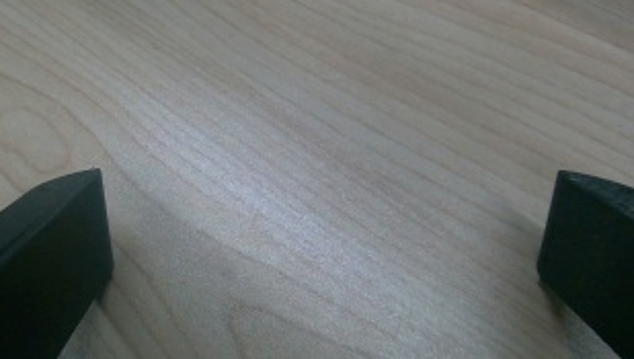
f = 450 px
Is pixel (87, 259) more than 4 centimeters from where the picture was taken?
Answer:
Yes
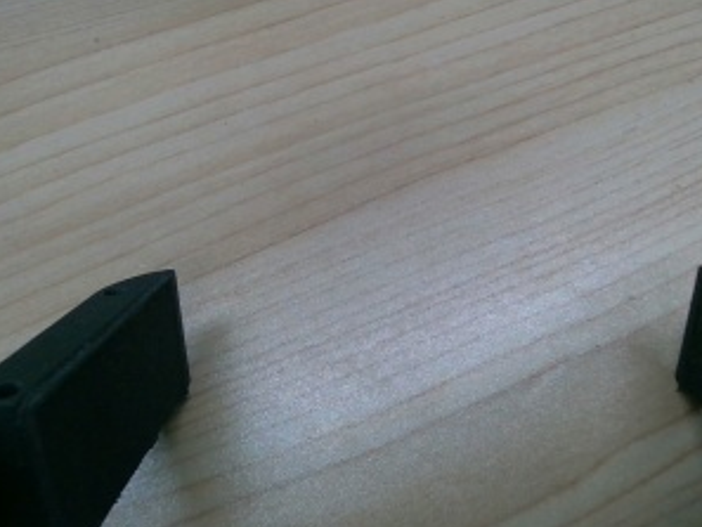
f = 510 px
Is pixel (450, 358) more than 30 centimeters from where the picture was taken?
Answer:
No
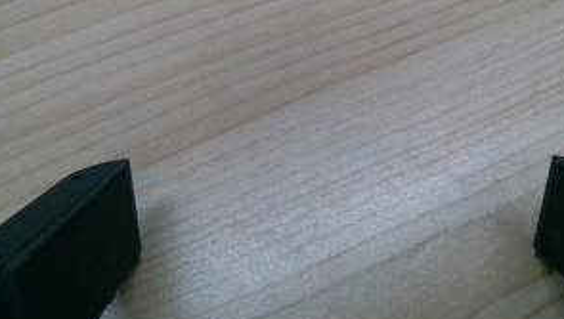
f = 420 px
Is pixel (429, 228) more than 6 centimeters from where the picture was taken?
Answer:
Yes
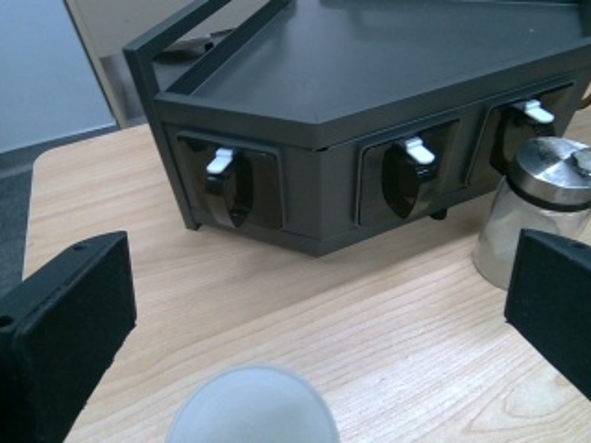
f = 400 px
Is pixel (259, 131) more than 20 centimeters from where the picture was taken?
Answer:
Yes
